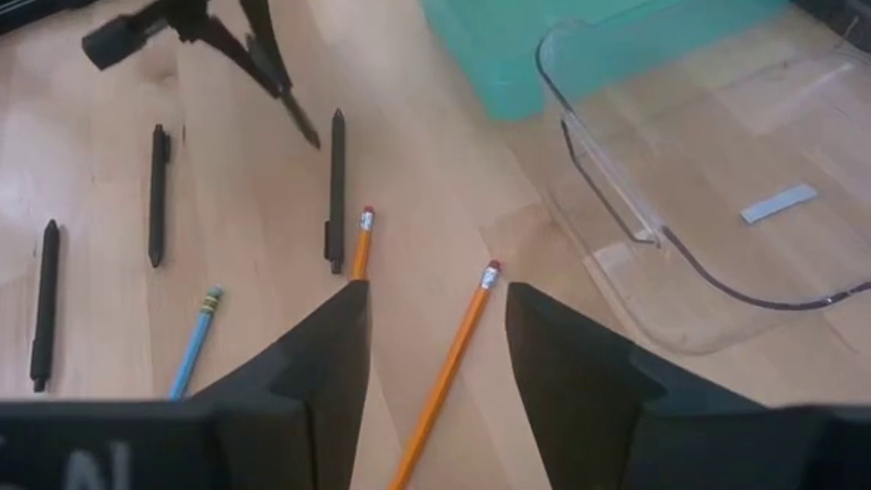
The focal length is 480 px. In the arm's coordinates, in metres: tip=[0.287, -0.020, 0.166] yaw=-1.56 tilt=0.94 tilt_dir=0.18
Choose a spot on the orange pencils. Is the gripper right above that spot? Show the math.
Orange pencils: at (362, 253)
Where the gripper would land: (491, 436)
Gap right in the picture ≈ -0.073 m
Gap up in the picture ≈ 0.114 m
Picture right, in the arm's axes = (cos(yaw), sin(yaw)) = (cos(-1.56), sin(-1.56)) = (0.011, -1.000)
Picture up, in the arm's axes = (-sin(yaw), cos(yaw)) = (1.000, 0.011)
Move = gap right × picture right + gap up × picture up = -0.073 × (0.011, -1.000) + 0.114 × (1.000, 0.011) = (0.113, 0.074) m
New position = tip + move = (0.287, -0.020) + (0.113, 0.074) = (0.400, 0.054) m
Length of the move = √(0.113² + 0.074²) = 0.135 m
Lined up (within 0.02 m)? 0.135 ≥ 0.02, so no
